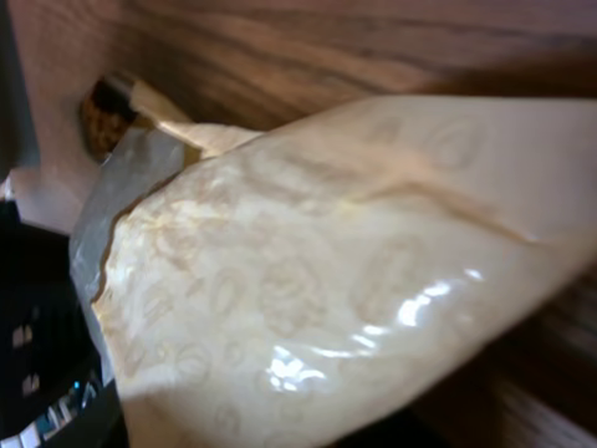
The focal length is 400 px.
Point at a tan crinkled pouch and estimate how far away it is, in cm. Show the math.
Pixel: (328, 261)
Edge pixels: (346, 104), (427, 387)
Span in the image = sqrt((427 - 346)^2 + (387 - 104)^2) = 294 px
Real span ≈ 6.0 cm
Distance = focal length * real span / span in the image = 400 * 6.0 / 294 = 8.2 cm
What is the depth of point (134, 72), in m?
0.18
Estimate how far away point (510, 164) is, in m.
0.07
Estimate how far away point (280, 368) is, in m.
0.07
